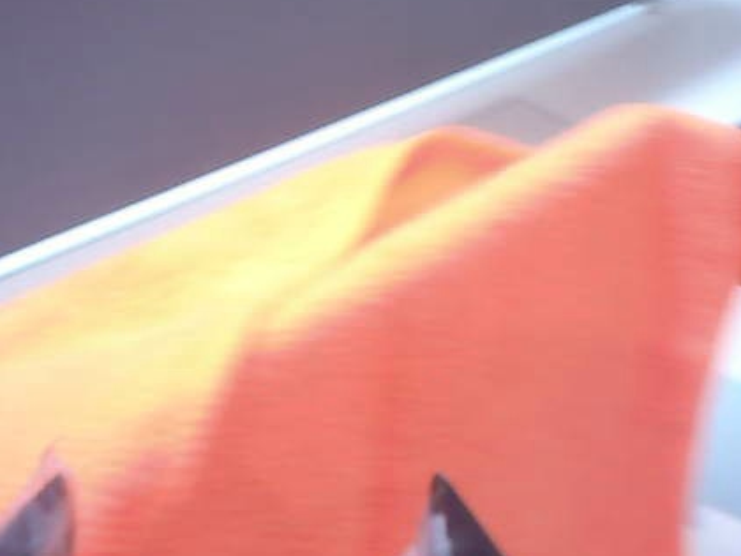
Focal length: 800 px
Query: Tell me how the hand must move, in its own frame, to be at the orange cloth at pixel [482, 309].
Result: Right by 45mm; down by 36mm; forward by 84mm.
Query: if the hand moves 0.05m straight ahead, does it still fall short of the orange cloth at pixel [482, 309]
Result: Yes.
